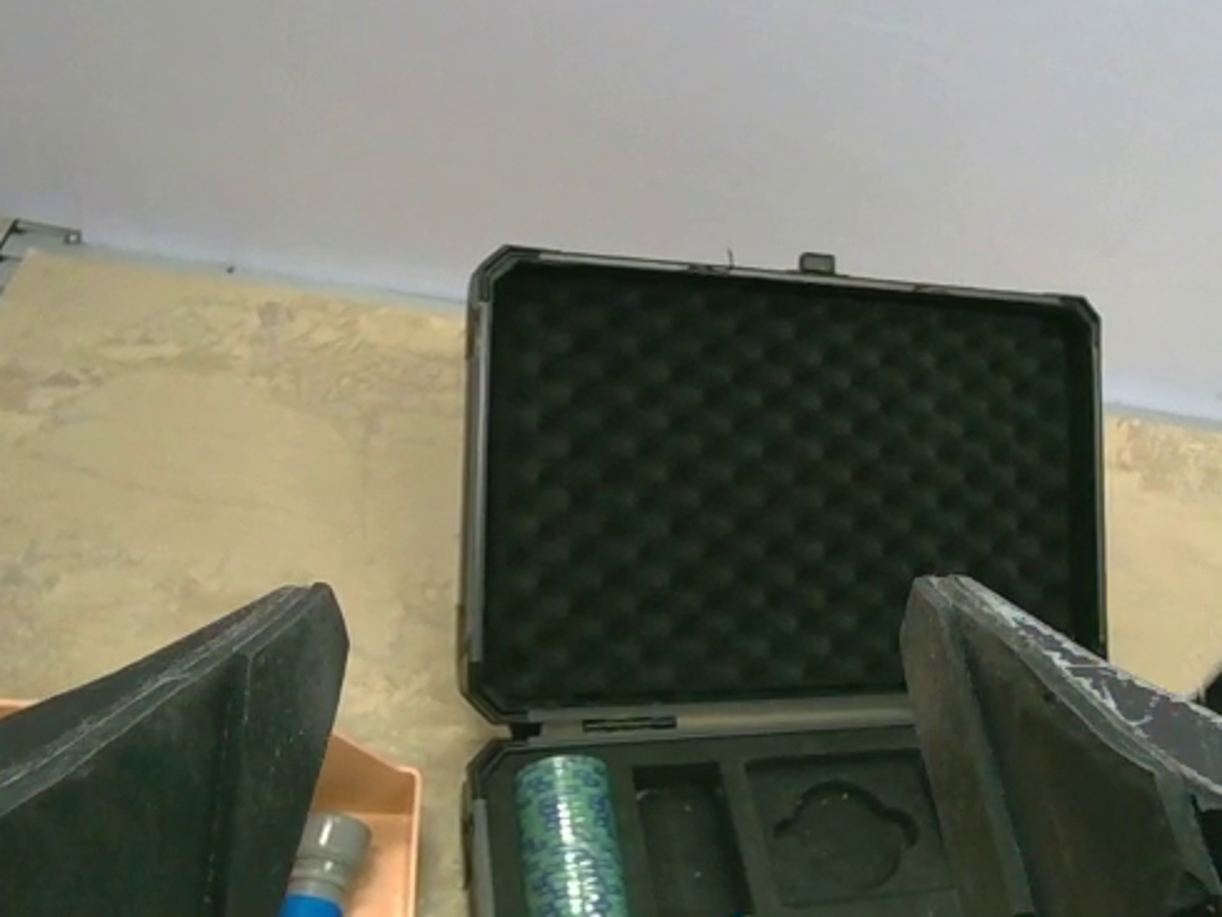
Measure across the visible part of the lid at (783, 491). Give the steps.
True span ≈ 20.6 cm
Opposite edges: (783, 273), (783, 700)
Apparent span = 700 - 273 = 427 px
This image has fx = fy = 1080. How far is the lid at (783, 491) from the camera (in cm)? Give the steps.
Depth = focal length · true span / apparent span = 1080 · 20.6 / 427 = 52.1 cm
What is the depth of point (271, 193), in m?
0.681
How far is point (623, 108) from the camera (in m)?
0.656
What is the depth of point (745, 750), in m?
0.483
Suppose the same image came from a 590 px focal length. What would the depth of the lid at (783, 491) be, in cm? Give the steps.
Depth = focal length · true span / apparent span = 590 · 20.6 / 427 = 28.5 cm
